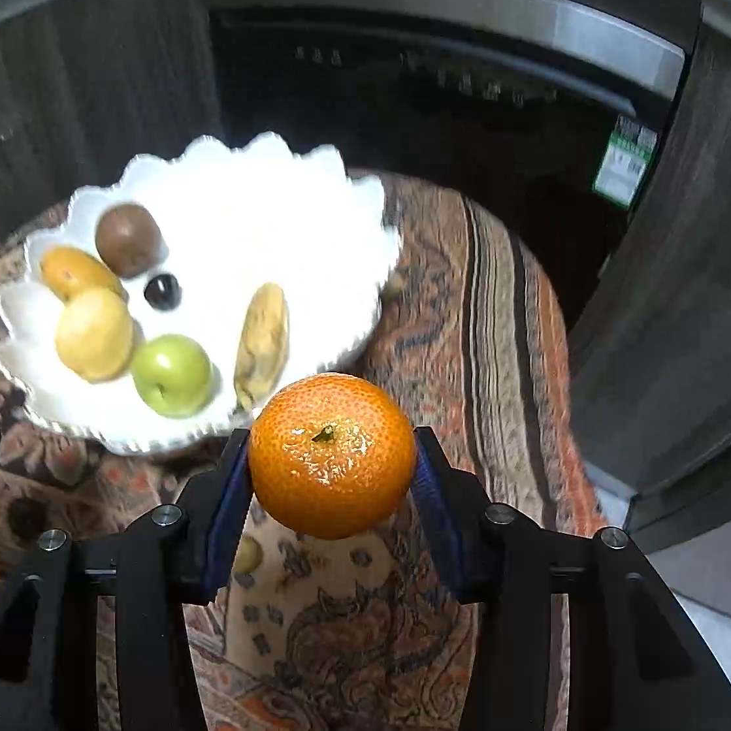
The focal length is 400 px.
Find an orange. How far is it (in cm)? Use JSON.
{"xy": [330, 446], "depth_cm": 9.3}
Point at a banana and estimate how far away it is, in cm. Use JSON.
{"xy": [265, 331], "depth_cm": 23.3}
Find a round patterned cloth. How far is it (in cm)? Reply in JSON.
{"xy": [345, 635], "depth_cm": 15.6}
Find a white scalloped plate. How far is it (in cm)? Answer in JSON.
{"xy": [243, 219], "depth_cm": 32.7}
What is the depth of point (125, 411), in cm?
22.6
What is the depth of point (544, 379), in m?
0.245
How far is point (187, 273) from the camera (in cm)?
30.8
